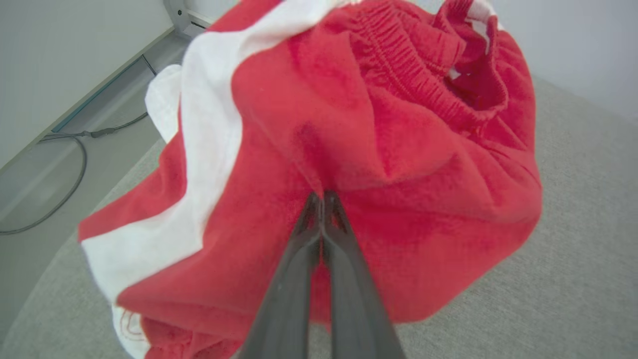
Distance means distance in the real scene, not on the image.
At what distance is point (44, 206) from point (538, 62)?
933 mm

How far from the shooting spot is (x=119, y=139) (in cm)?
54.7

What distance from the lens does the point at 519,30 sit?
0.333 meters

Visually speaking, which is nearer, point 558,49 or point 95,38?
point 558,49

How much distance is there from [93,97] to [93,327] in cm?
57.7

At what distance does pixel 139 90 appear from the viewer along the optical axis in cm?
60.7

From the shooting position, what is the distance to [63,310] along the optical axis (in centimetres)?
12.6

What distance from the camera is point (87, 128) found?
53.2cm

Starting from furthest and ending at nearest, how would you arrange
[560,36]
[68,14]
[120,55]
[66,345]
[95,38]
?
1. [120,55]
2. [95,38]
3. [68,14]
4. [560,36]
5. [66,345]

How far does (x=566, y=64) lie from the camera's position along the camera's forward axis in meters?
0.336

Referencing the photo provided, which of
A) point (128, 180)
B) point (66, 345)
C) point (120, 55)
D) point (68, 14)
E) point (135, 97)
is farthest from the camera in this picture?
point (135, 97)

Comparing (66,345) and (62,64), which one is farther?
(62,64)

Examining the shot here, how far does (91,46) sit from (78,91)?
9.4 cm

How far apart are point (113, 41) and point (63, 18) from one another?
0.315 ft

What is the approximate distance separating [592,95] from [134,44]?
850 millimetres

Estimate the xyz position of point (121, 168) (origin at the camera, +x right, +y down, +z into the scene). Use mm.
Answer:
(-423, -9, 514)

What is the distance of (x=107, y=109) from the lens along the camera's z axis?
55.7cm

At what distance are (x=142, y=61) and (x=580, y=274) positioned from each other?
0.801m

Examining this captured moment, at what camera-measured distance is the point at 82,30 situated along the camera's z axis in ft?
1.383

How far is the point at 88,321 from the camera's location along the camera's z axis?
12.3cm

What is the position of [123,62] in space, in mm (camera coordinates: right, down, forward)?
(-429, -244, 522)

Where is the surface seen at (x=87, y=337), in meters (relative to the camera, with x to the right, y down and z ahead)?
(-0.121, 0.086, 0.120)

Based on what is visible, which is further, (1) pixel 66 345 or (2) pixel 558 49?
(2) pixel 558 49
